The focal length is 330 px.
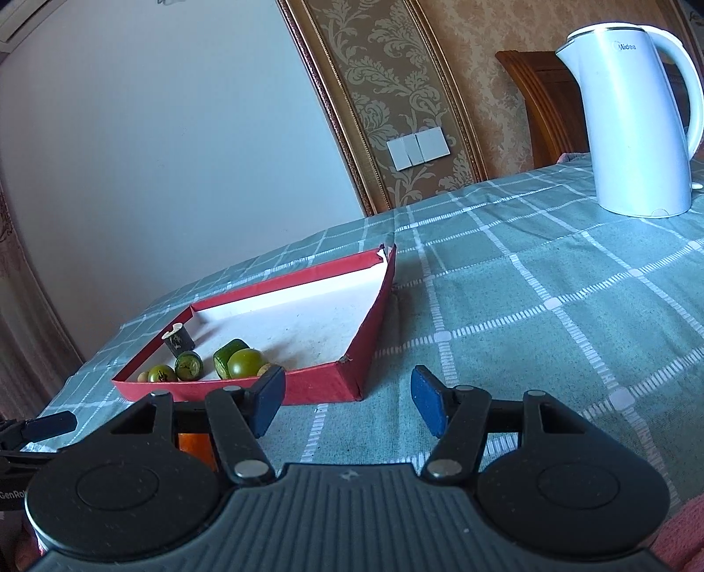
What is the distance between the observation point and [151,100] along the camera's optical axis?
0.769 m

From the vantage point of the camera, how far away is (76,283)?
916 millimetres

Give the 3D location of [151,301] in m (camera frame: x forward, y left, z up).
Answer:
(0.991, 0.679, -0.025)

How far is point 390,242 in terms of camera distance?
483 mm

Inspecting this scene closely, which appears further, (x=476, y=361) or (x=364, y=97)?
(x=364, y=97)

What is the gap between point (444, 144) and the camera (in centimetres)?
85.9

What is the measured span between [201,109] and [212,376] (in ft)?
2.814

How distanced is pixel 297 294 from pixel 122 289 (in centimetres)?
92.3

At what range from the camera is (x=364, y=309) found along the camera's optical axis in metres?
0.317

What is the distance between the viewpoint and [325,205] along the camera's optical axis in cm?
94.0

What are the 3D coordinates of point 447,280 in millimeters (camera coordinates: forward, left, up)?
(314, -97, 14)

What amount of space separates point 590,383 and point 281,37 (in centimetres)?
104.5

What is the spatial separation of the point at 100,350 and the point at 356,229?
65.1cm

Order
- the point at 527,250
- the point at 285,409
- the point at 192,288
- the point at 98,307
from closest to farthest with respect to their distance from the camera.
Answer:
the point at 285,409 → the point at 527,250 → the point at 192,288 → the point at 98,307

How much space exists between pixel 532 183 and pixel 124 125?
1154 mm

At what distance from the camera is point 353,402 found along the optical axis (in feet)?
0.693

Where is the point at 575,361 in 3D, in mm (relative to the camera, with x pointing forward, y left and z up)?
(160, -135, -40)

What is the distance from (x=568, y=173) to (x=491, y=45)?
2.293ft

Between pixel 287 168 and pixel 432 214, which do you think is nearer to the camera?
pixel 432 214

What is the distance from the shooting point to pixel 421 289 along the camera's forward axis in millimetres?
317

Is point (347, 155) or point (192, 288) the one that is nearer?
point (192, 288)

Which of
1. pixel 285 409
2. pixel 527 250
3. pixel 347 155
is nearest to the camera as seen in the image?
pixel 285 409

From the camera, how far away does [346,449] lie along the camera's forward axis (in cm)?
17.5
